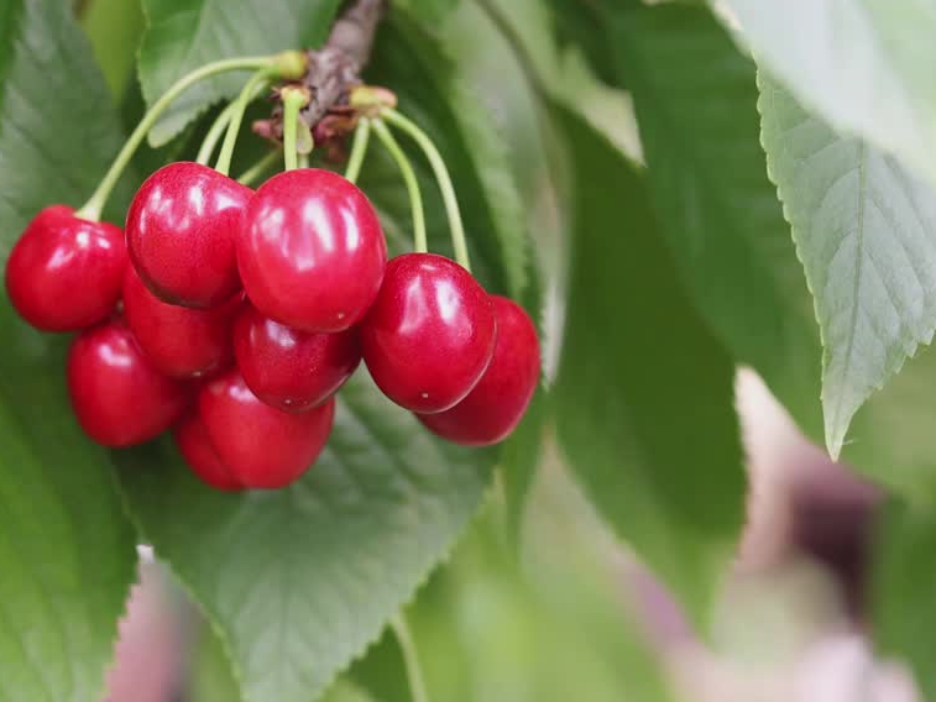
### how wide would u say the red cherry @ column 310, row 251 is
2.1 centimeters.

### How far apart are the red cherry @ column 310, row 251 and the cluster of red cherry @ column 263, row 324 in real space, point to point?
1.8 centimeters.

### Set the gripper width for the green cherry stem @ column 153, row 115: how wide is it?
0.2 centimeters.

